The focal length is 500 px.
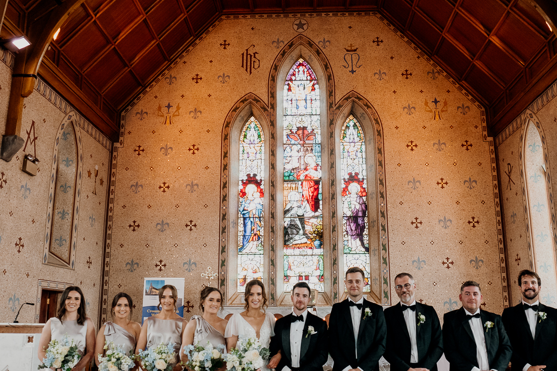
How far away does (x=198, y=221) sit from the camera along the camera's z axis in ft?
30.5

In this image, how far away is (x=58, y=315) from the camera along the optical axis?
3801 millimetres

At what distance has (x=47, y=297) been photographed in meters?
7.83

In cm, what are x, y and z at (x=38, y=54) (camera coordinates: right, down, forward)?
(-315, -172, 700)

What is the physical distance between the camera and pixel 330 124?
31.8 feet

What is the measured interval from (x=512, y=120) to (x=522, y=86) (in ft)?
2.11

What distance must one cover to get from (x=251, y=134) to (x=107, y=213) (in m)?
3.07

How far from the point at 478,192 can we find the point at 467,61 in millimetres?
2406

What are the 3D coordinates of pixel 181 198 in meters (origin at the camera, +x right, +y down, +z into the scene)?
(-1.78, 0.26, 9.45)

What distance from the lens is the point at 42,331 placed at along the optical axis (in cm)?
431

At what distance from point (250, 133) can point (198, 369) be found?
7.01 metres

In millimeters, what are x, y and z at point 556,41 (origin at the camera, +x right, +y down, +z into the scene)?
(3969, -2055, 7025)

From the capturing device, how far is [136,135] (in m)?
9.94

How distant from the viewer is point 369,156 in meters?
9.53

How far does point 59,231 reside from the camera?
26.8ft

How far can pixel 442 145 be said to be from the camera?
933 cm

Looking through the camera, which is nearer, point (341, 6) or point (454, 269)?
point (454, 269)

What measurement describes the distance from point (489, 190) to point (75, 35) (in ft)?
24.4

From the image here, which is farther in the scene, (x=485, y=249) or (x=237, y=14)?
(x=237, y=14)

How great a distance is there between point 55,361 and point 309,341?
69.5 inches

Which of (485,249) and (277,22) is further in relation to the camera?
(277,22)
